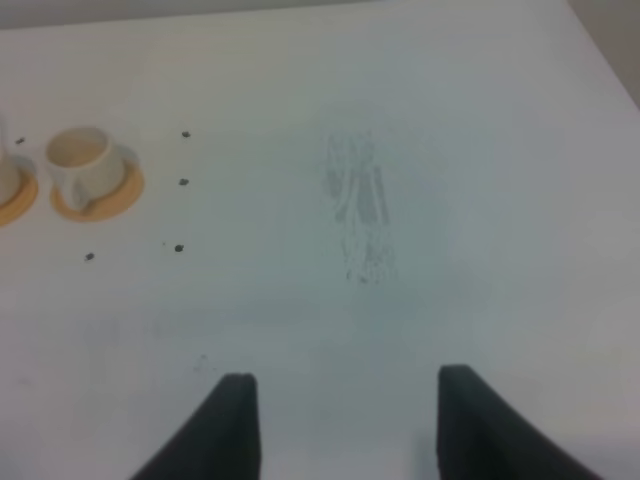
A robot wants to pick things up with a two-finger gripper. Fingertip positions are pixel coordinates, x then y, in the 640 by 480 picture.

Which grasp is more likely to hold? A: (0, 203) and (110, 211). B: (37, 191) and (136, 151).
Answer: B

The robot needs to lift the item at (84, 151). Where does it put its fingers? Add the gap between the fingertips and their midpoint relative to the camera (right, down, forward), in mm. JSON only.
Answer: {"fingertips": [[42, 193], [136, 159]], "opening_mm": 76, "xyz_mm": [-183, -55, 488]}

